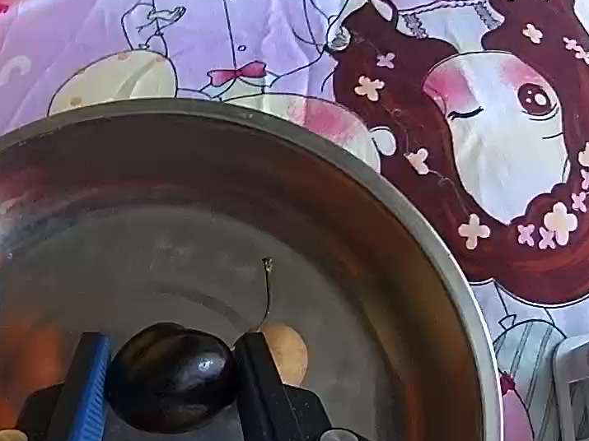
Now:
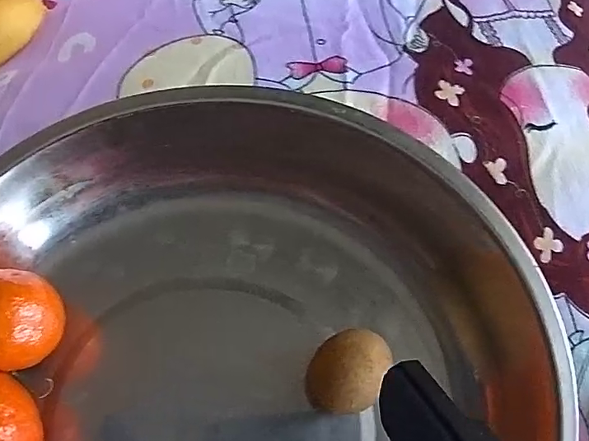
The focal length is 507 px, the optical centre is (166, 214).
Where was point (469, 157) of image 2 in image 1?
[388, 150]
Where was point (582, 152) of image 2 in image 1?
[512, 137]
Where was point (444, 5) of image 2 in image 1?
[368, 1]
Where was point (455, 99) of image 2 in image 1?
[374, 94]
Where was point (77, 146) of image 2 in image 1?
[4, 166]
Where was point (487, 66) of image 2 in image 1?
[410, 58]
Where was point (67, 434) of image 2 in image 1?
hidden
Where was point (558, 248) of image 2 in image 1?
[485, 233]
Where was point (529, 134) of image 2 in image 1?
[453, 122]
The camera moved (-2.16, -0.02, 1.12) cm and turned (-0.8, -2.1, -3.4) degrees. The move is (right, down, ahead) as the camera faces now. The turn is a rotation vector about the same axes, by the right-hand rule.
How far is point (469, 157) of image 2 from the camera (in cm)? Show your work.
In image 1: (388, 150)
Lens distortion: too large to triangulate
Estimated depth ≈ 17.2 cm
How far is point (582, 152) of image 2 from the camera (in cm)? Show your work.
In image 1: (512, 137)
Lens distortion: too large to triangulate
Estimated depth ≈ 16.1 cm
